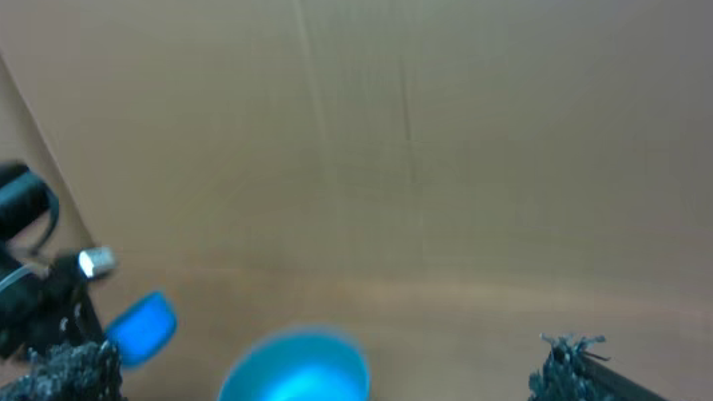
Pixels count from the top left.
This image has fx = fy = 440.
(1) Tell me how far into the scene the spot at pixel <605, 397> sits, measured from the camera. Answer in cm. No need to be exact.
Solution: Roughly 8 cm from the viewpoint.
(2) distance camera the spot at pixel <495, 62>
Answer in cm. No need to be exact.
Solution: 55 cm, roughly.
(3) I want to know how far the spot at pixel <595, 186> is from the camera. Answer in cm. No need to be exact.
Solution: I'd estimate 59 cm.
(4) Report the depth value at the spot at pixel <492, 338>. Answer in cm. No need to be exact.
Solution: Approximately 60 cm.
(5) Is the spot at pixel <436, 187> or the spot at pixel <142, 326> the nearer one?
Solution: The spot at pixel <142, 326> is the nearer one.
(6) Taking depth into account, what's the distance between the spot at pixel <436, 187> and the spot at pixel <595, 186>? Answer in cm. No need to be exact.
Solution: Close to 21 cm.
